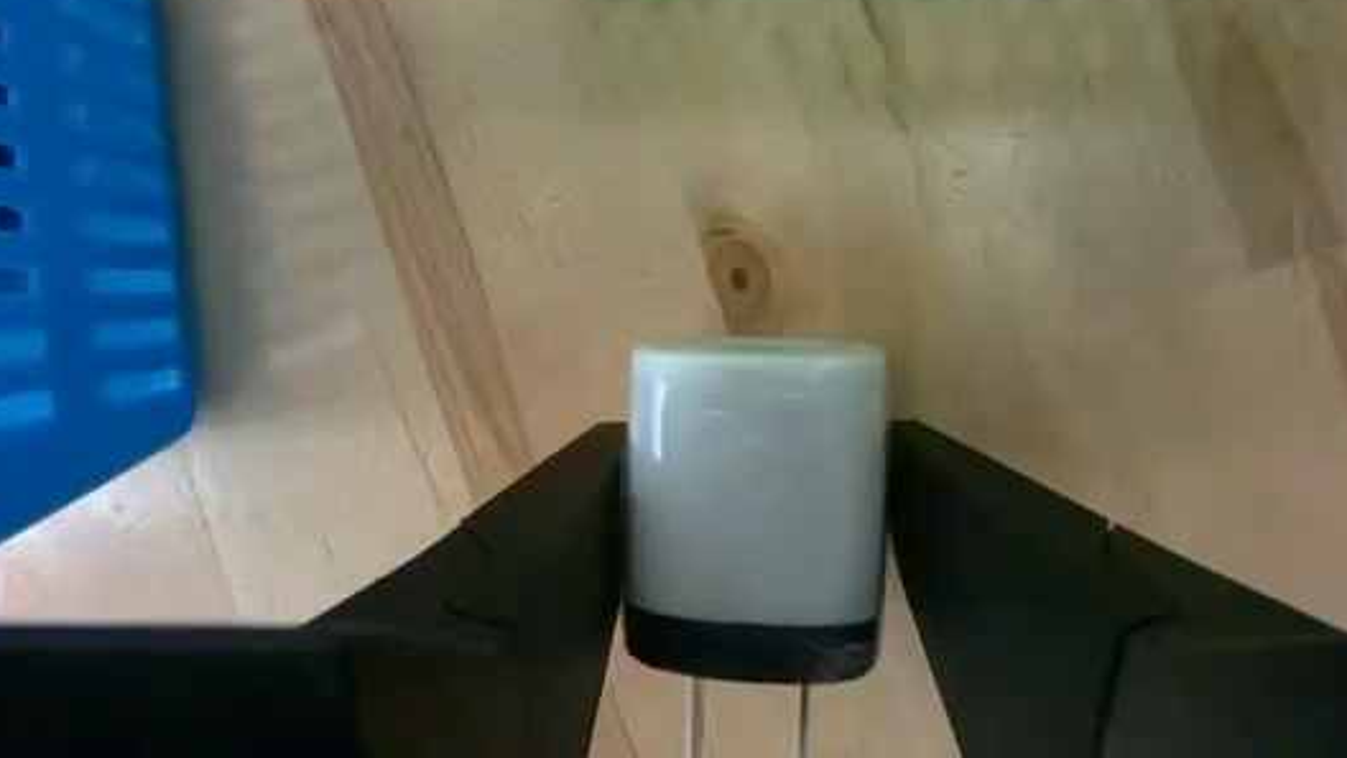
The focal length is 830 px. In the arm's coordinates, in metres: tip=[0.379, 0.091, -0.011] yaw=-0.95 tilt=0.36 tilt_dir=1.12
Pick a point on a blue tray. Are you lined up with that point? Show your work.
Blue tray: pixel (26, 284)
Spot straight below the gripper: (764, 450)
Error right in the image ≈ -0.077 m
Error up in the image ≈ 0.023 m
Image right, in the arm's axes = (cos(yaw), sin(yaw)) = (cos(-0.95), sin(-0.95)) = (0.582, -0.813)
Image up, in the arm's axes = (-sin(yaw), cos(yaw)) = (0.813, 0.582)
Move = error right × image right + error up × image up = -0.077 × (0.582, -0.813) + 0.023 × (0.813, 0.582) = (-0.026, 0.076) m
New position = tip + move = (0.379, 0.091) + (-0.026, 0.076) = (0.353, 0.167) m
Length of the move = √((-0.026)² + 0.076²) = 0.080 m
Lined up (within 0.02 m)? 0.080 ≥ 0.02, so no
